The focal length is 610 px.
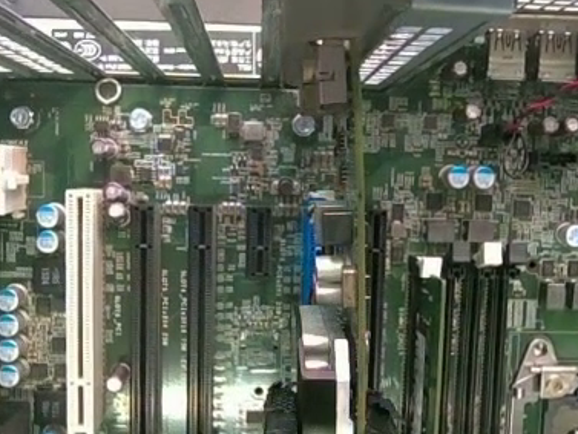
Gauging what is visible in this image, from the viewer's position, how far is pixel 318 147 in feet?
0.72

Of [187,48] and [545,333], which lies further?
[545,333]

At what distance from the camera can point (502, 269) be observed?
21.3 cm

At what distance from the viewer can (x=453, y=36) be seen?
13.3 centimetres

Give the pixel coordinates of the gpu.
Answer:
(325,384)

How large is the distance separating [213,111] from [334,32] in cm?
9.2

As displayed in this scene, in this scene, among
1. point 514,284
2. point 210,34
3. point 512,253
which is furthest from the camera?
point 514,284

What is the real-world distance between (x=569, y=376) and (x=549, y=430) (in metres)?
0.02

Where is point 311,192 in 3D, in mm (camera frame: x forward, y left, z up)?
(221, -8, 9)

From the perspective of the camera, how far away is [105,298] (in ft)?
0.72

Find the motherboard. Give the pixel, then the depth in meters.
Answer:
(266,155), 0.220 meters

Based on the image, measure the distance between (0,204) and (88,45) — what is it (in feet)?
0.22

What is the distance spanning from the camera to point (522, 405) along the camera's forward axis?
229mm

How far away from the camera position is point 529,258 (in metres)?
0.23

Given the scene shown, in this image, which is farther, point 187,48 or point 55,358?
point 55,358

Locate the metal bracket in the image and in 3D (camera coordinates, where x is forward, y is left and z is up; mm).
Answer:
(338,0), at (115, -9, 41)

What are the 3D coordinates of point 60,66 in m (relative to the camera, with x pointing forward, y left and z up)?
(0.191, 0.072, 0.047)

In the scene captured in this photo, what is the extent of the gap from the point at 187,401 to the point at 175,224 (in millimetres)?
66

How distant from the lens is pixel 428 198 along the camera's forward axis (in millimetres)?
223

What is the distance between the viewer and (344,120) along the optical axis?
21.9 centimetres
